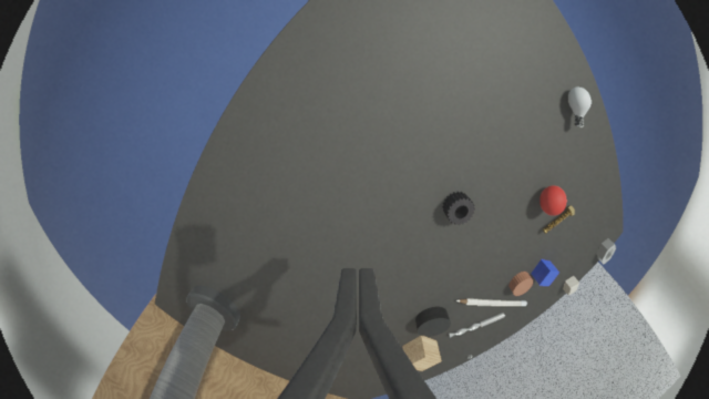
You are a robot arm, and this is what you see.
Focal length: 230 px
Question: Can you measure the bulb at (578,104) to the pencil at (492,303)?
A) 277 mm
B) 139 mm
Answer: A

Question: Depth of the gear at (462,211) from the viewer?
A) 95 mm
B) 461 mm
C) 43 mm
D) 210 mm
Answer: D

Question: how far the ball at (553,201) from the cylinder at (432,321)
A) 738 mm
B) 391 mm
C) 207 mm
Answer: C

Question: Depth-wise, the cube at (422,353) or the bulb at (578,104): which comes first?
A) the cube
B) the bulb
Answer: B

Question: nearer the camera? the cylinder at (432,321) or the surface at (134,139)
A) the surface at (134,139)
B) the cylinder at (432,321)
Answer: B

Question: Is the camera more than 400 mm away from the pencil at (492,303)?
A) Yes
B) No
Answer: B

Question: How far apart, point to point, are the cube at (422,353) and the gear at (462,211)?
A) 150 mm
B) 231 mm
Answer: B

